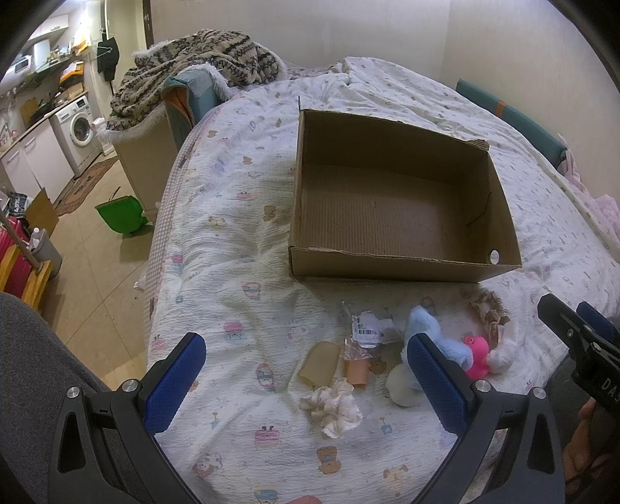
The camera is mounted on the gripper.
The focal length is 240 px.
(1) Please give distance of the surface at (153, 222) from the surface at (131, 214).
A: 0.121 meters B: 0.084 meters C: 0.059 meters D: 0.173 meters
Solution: A
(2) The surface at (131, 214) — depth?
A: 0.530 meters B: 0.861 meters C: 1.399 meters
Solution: B
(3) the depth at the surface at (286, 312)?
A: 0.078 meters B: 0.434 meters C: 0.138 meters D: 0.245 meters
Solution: D
